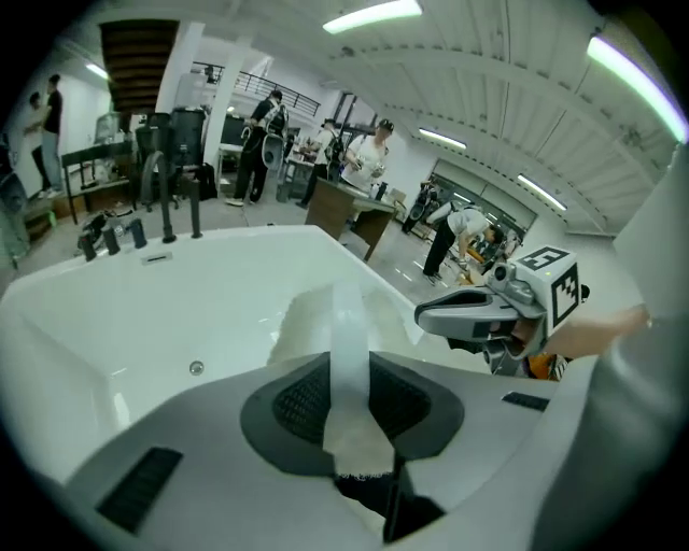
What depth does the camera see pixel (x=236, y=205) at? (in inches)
76.9 in from the camera.
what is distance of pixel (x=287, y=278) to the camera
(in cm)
I'd estimate 81.8 cm.
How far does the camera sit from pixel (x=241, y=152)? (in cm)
It's 167.4 cm away.
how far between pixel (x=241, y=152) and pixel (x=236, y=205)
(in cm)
It comes to 74.4 cm.
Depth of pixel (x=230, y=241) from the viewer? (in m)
I'd estimate 0.527 m.
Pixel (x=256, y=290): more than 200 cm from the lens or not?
no
